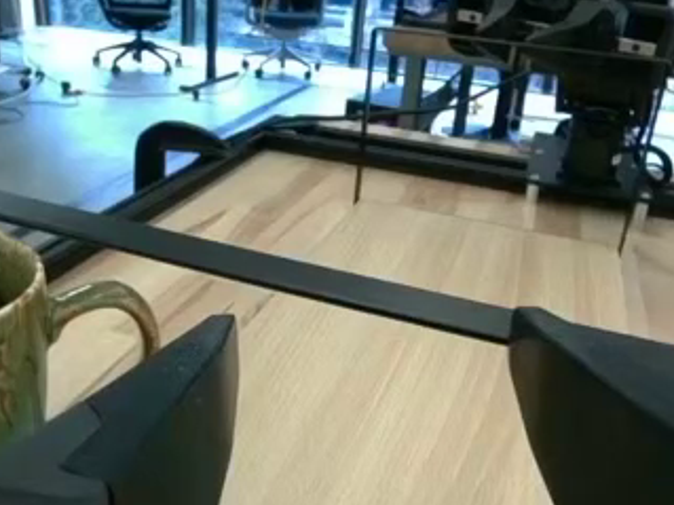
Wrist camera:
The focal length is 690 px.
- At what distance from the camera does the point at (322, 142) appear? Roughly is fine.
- 0.8 m.
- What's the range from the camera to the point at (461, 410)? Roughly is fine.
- 0.4 m.
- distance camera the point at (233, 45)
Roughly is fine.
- 5.2 m.
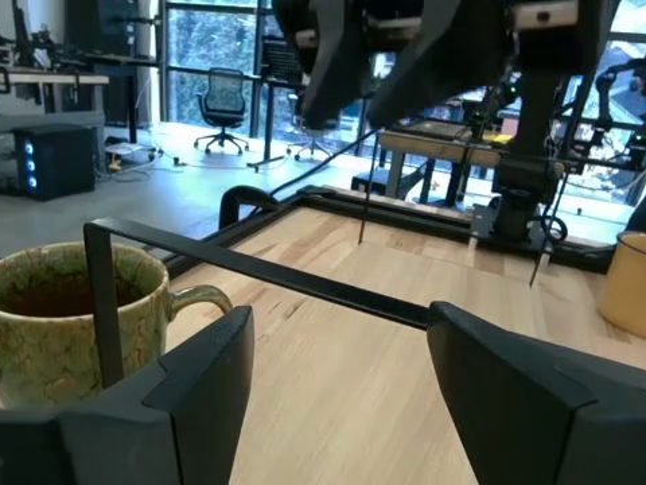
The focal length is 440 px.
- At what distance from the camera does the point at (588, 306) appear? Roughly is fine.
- 0.6 m.
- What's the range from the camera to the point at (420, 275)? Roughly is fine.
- 0.6 m.
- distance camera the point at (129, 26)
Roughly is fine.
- 4.5 m.
